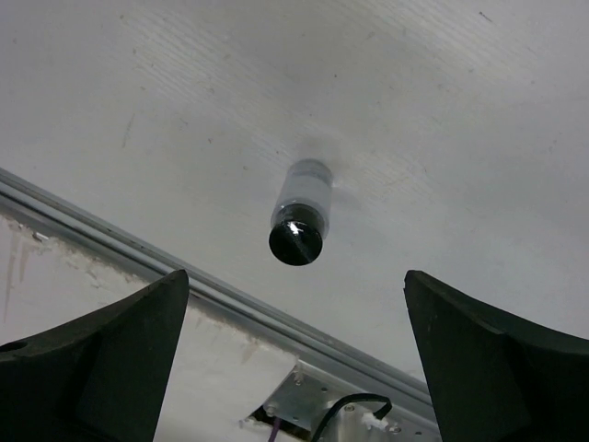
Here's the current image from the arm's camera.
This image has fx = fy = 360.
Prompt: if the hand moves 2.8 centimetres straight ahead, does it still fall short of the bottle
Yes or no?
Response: Yes

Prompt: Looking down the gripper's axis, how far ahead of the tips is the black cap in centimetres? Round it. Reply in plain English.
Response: Something like 4 centimetres.

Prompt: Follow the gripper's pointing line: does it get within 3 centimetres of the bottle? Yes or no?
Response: Yes

